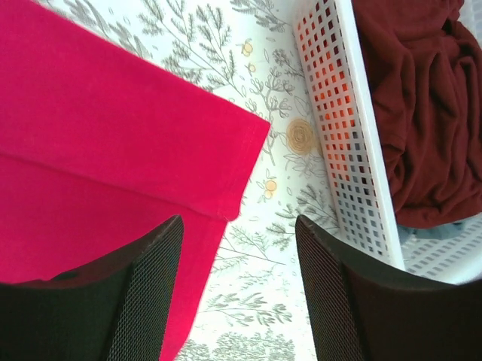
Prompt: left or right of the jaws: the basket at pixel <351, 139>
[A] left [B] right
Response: [B]

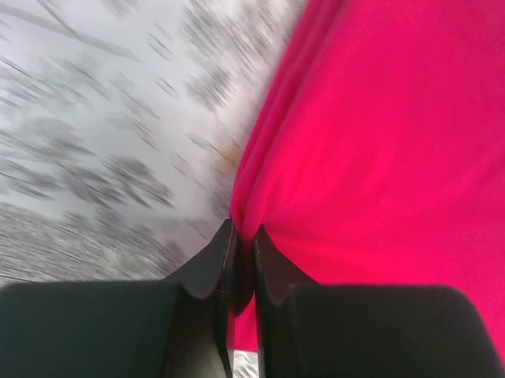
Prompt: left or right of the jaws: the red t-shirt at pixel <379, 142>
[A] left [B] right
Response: [B]

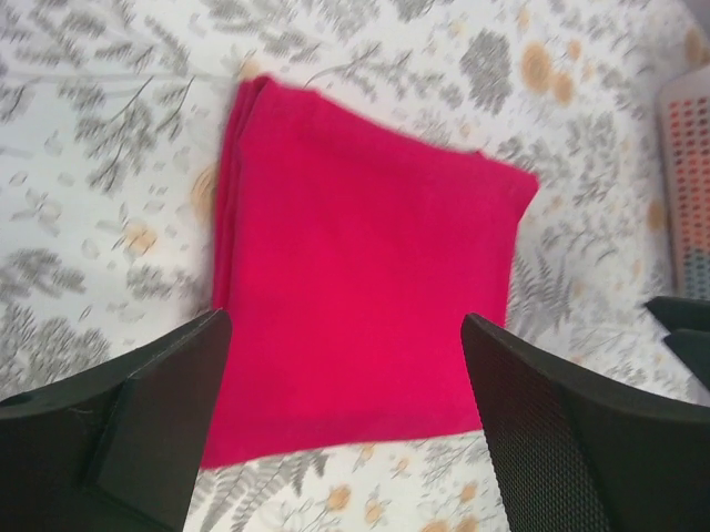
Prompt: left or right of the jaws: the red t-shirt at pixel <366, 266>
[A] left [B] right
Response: [B]

